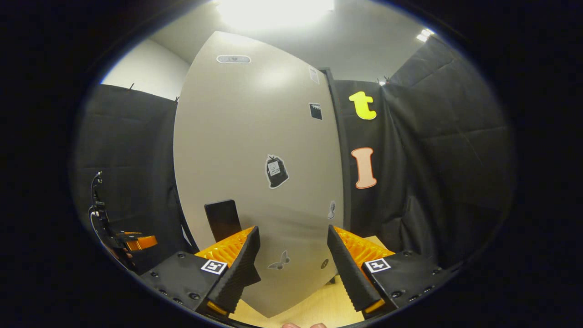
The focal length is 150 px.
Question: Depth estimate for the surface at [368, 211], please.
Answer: Roughly 36.8 inches.

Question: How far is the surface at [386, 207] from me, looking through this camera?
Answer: Roughly 35.5 inches.

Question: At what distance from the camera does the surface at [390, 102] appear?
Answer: Roughly 33.8 inches.

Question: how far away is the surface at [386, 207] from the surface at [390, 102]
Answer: Roughly 37.4 inches.

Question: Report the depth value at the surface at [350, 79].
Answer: Roughly 38.6 inches.

